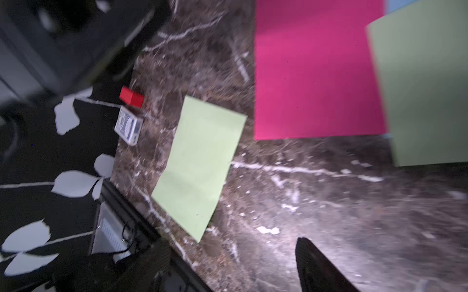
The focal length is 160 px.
what in-plane offset gets the end effector aligned with the hot pink sheet at [317, 97] in the wrist cam view
Answer in mm. No need to be exact. right by 105 and up by 51
With respect to the gripper, is the green sheet at [189, 187] located on the left or on the right? left
tcp to the green sheet at [189, 187] along the approach axis, how far
Answer in mm. No need to be exact. 182
Determine the axial distance between the fingertips and the hot pink sheet at [317, 97]. Answer in mm. No need to be exact. 146
